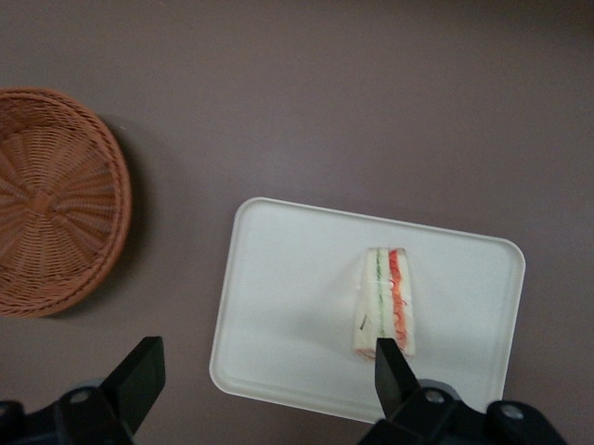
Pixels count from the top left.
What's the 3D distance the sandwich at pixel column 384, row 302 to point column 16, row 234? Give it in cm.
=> 50.9 cm.
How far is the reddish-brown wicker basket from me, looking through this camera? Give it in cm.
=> 49.2 cm.
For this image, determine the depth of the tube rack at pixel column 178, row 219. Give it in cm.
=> I'd need a view that shows the tube rack, and this one doesn't.
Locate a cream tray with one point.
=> column 289, row 306
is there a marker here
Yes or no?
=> No.
